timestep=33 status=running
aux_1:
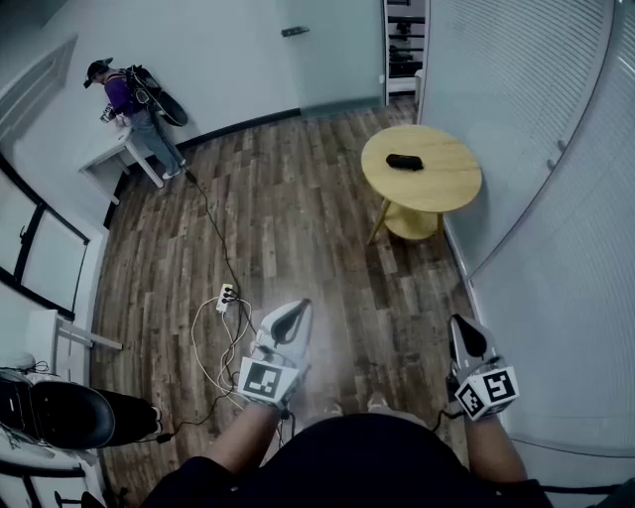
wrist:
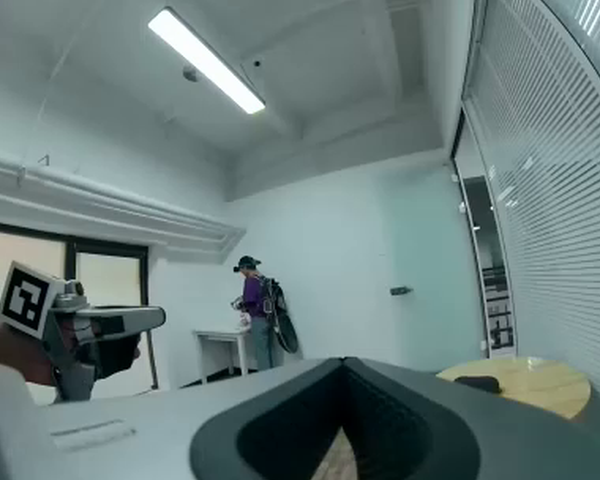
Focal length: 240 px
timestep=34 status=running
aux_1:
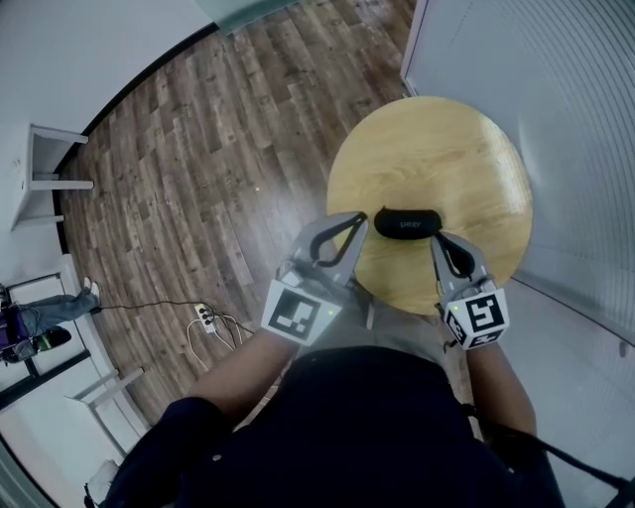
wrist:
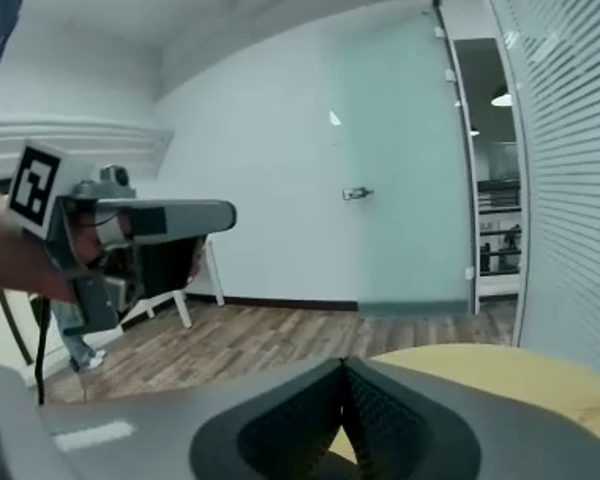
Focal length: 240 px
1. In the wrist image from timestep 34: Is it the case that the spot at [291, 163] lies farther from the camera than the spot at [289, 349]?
yes
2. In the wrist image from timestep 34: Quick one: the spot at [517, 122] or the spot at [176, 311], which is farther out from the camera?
the spot at [176, 311]
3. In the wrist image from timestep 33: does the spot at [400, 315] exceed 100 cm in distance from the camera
yes
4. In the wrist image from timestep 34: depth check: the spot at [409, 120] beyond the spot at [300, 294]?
no
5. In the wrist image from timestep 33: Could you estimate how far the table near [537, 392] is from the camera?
approximately 48 cm
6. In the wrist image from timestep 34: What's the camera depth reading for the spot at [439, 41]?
approximately 118 cm
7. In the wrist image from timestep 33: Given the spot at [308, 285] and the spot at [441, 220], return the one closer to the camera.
the spot at [441, 220]
